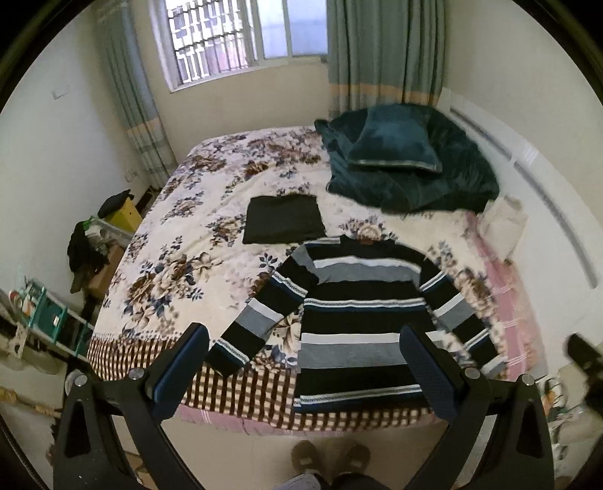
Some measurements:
**Is the dark garment located at column 290, row 218 too broad to fit between fingers with a 60 centimetres opening?**
Nope.

**What 3D move in camera directions (left/right, up/down, forward/back) takes the dark garment located at column 290, row 218 to the position of the striped garment located at column 358, row 291? Answer in cm.**
right 21.8, down 24.3, back 15.9

